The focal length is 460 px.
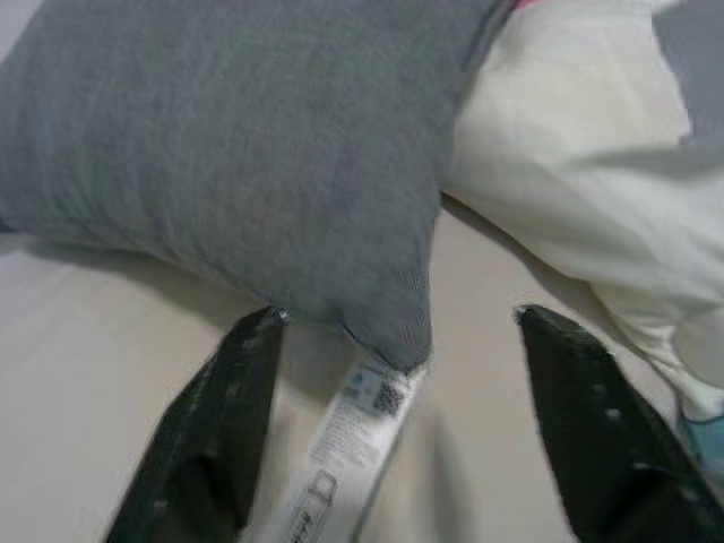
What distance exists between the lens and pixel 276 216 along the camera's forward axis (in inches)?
5.61

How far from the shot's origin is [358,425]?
0.603 ft

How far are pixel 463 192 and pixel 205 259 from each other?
0.460 feet

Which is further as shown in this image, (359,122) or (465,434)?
(465,434)

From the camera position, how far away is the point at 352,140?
147 millimetres

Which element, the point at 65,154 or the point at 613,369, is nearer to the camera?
the point at 613,369

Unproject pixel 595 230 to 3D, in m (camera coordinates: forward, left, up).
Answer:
(0.201, -0.100, 0.019)

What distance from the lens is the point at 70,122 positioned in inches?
7.56

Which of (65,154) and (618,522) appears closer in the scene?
(618,522)

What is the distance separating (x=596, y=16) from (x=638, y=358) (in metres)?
0.192

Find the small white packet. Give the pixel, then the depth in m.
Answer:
(351, 436), 0.182 m

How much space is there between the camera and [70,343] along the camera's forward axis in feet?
0.879

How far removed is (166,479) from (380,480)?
15.4 centimetres

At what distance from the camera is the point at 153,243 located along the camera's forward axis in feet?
0.599

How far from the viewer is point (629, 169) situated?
0.664 ft

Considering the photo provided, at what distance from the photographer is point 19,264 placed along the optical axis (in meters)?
0.311

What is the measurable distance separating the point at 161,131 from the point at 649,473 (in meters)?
0.171

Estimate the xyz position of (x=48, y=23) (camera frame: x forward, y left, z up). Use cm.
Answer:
(22.5, 15.5, 12.2)
